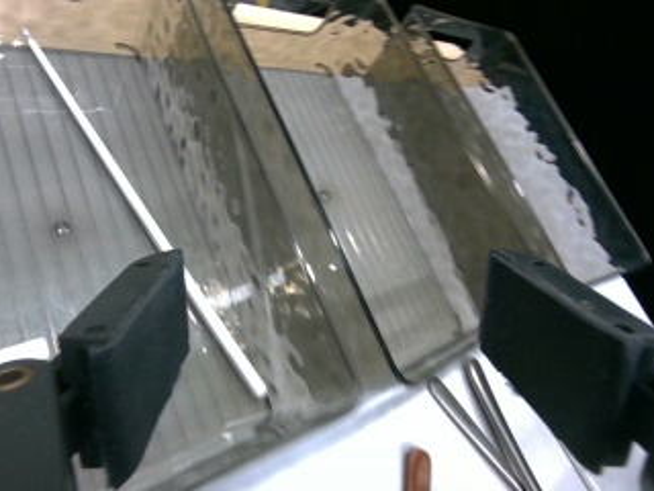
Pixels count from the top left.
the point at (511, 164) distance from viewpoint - 483 millimeters.
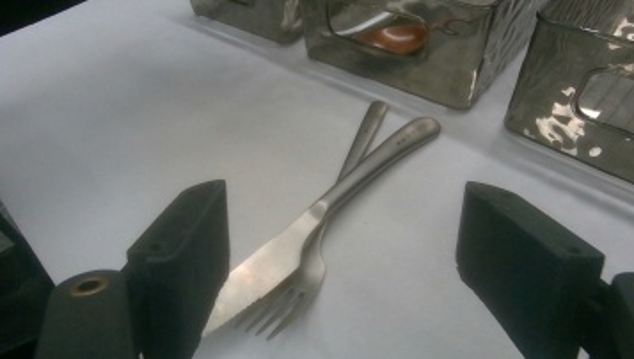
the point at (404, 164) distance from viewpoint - 247 millimeters.
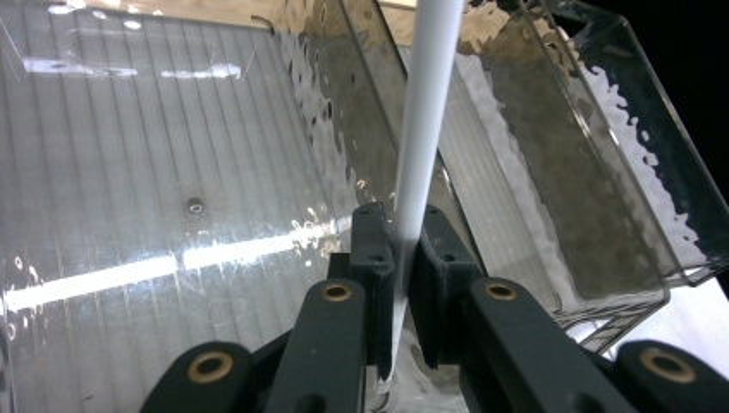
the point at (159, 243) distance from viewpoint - 175 millimeters.
